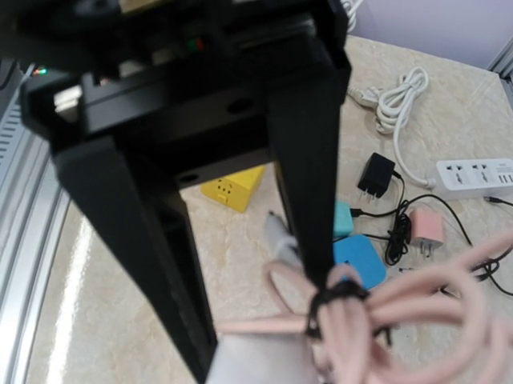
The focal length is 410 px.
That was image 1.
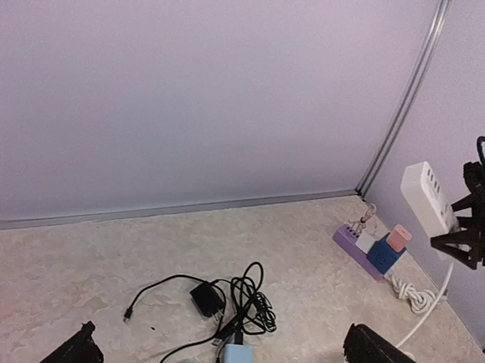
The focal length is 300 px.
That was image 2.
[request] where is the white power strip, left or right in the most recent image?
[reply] right
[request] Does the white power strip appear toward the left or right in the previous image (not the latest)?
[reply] right
